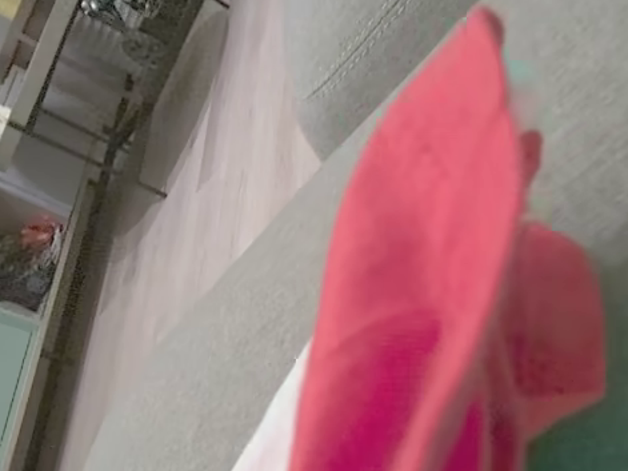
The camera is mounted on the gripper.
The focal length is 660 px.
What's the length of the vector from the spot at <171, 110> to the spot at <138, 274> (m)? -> 0.728m or so.
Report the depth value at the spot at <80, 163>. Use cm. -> It's about 262.5cm away.
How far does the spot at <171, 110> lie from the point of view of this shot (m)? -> Its depth is about 2.565m.
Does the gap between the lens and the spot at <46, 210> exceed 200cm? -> Yes.
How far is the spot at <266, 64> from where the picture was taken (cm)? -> It's roughly 179.8cm from the lens.
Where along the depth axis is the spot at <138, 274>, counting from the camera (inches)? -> Somewhere near 82.5in.
